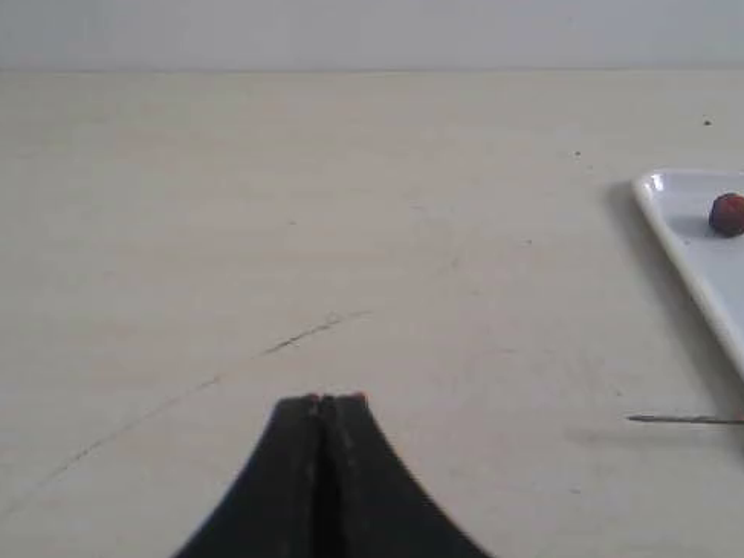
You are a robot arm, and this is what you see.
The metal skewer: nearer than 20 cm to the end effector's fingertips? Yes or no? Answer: no
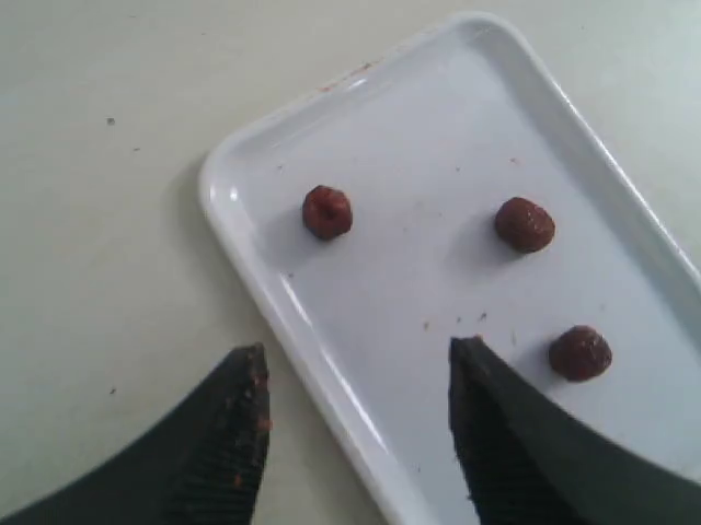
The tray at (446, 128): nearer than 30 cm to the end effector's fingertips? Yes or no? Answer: yes
